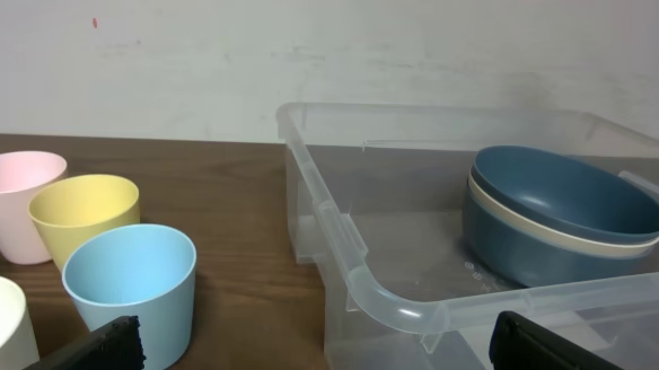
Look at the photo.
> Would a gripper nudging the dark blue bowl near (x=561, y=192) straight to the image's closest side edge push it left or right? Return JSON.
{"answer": "right"}
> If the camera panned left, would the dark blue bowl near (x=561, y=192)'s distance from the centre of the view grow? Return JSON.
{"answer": "yes"}
